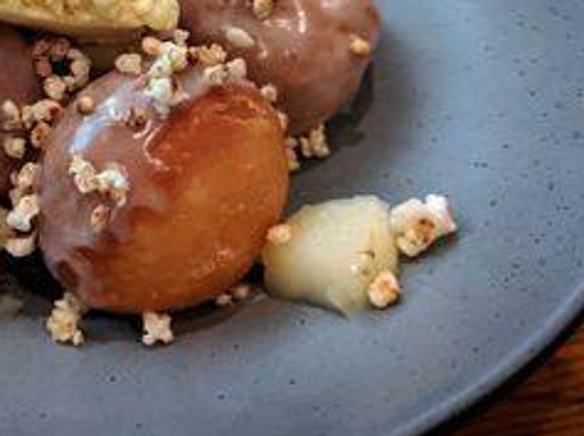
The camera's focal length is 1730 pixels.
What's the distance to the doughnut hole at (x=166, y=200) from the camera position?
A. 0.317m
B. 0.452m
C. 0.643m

A

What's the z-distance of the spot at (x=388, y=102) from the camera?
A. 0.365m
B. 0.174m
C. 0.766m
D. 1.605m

A

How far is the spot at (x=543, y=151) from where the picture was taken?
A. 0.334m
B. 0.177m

A

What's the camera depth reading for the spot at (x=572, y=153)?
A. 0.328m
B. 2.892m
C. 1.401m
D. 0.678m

A

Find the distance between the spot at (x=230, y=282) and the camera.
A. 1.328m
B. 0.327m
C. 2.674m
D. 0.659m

B

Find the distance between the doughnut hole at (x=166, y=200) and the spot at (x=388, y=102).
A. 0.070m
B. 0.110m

A

